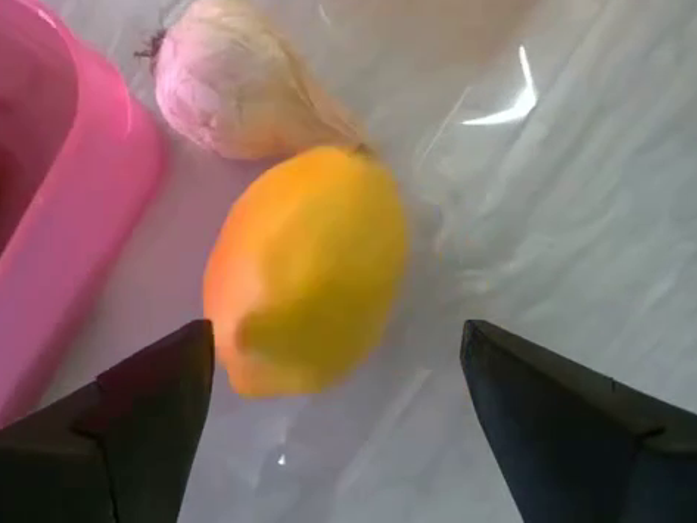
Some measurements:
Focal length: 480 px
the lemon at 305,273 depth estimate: 112 millimeters.
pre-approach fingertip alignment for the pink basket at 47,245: Left: 71 millimeters / up: 20 millimeters.
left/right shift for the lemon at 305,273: Left: 9 millimeters.
